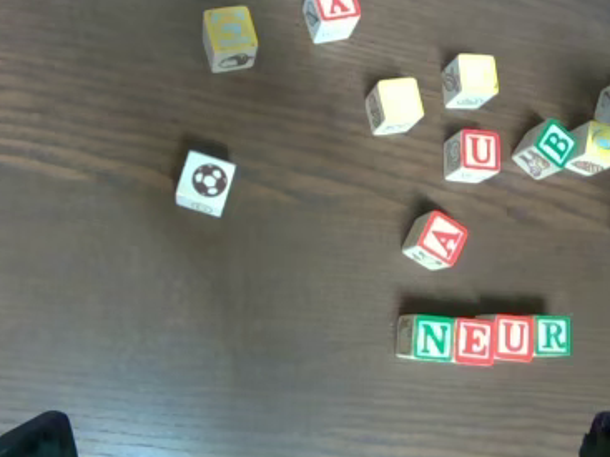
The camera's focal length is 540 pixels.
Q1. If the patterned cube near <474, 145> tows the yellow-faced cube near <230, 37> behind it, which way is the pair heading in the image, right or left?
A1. Right

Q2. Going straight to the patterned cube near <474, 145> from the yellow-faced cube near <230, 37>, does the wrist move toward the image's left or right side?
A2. Right

